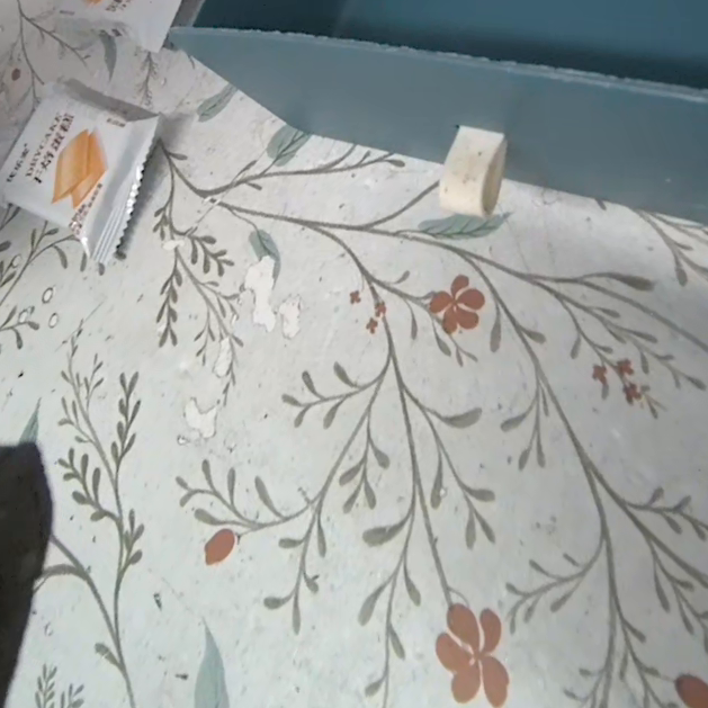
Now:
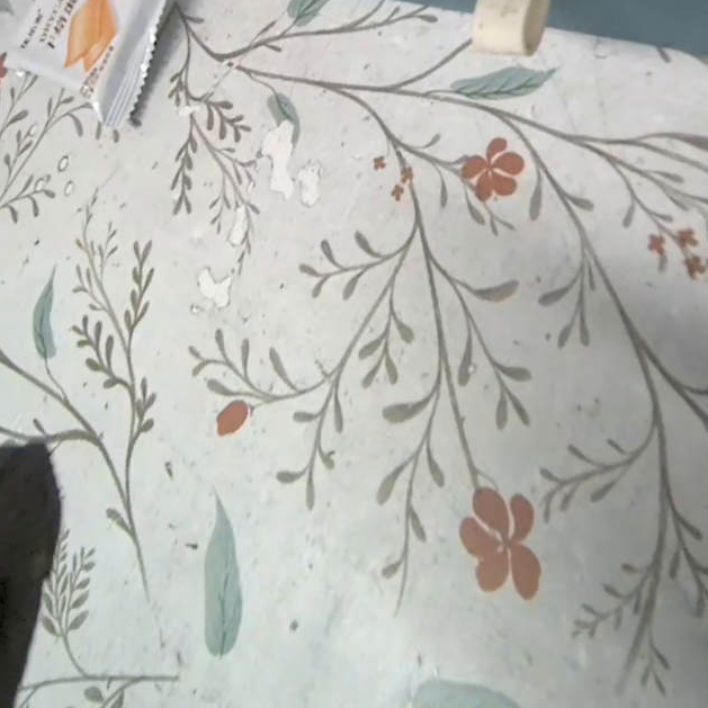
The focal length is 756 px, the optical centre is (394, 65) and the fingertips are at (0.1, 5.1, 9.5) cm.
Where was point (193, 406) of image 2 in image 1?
[181, 536]
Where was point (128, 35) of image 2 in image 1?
[116, 173]
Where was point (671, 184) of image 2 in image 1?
[610, 318]
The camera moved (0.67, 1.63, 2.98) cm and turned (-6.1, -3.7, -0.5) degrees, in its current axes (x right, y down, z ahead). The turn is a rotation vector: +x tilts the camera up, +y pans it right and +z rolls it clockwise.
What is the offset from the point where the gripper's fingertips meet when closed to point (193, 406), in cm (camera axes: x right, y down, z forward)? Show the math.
Same point in image 1: (181, 536)
Lens distortion: small
Without the rotation = (181, 536) rotated by (6.1, 3.7, 0.5) degrees = (240, 423)
Shift in x = 240 − 193 = 47 px
Pixels from centre = 240 − 394 = -154 px
Depth = (focal length × move right − pixels from centre × move ahead) / shift = (756 × 0.67 − (-154) × 2.98) / 47 = (506.52 − (-458.92)) / 47 = 965.44 / 47 = 20.5 cm
Right of the camera ≈ -5.5 cm
Down from the camera ≈ 8.7 cm
From the fingertips = (right, down, depth) − fingertips = (-5.5, 8.7, 20.5) − (0.1, 5.1, 9.5) = (-5.6, 3.6, 11.0) cm
Is that point where the fingertips would close? no
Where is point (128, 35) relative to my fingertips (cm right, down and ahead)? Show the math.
Same point in image 1: (116, 173)
Lens distortion: small, but non-square pixels can throw off triangulation
Depth by eye ≈ 26.9 cm
Right of the camera = (x − centre x) × depth / focal length = (128 − 394) × 26.9 / 756 = -9.5 cm
Down from the camera = (y − centre y) × depth / focal length = (35 − 65) × 26.9 / 756 = -1.1 cm
From the fingertips = (right, down, depth) − fingertips = (-9.5, -1.1, 26.9) − (0.1, 5.1, 9.5) = (-9.6, -6.2, 17.4) cm
Is that point where the fingertips would close? no
